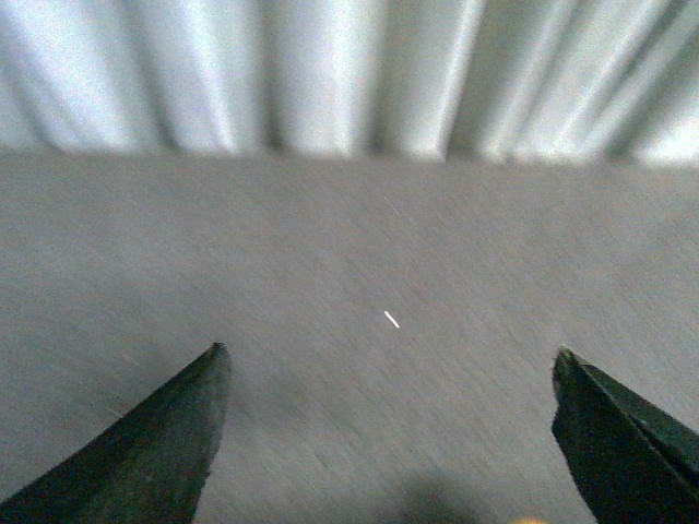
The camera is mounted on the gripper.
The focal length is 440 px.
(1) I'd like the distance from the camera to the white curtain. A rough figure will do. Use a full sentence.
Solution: Along the camera's viewing axis, the white curtain is 47 cm out.
